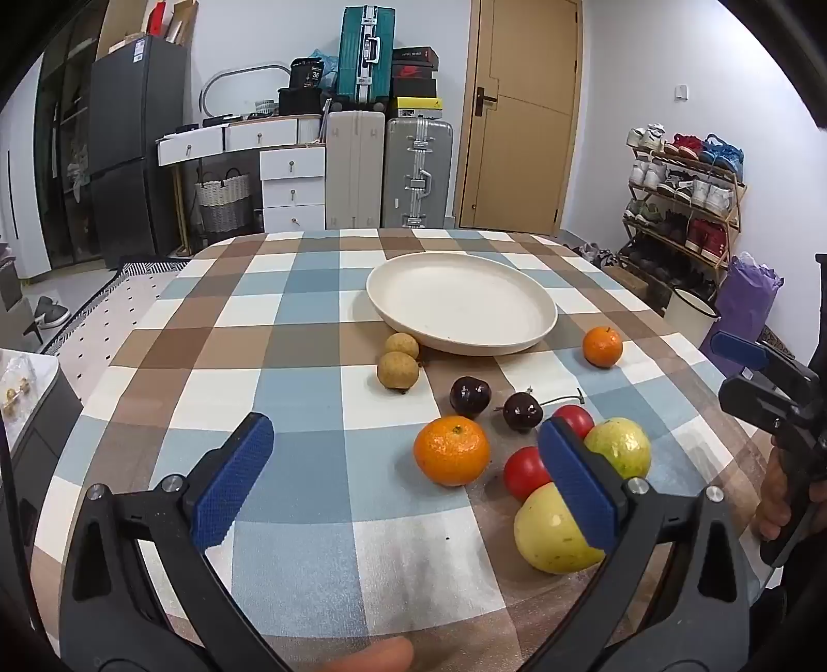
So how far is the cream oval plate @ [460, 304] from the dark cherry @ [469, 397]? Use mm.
around 176 mm

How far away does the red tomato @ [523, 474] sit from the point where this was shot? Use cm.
around 16.6 cm

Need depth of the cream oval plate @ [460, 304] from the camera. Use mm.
around 383 mm

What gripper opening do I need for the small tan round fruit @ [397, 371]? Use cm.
around 3.4 cm

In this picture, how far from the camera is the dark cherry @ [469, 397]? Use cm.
around 22.7 cm

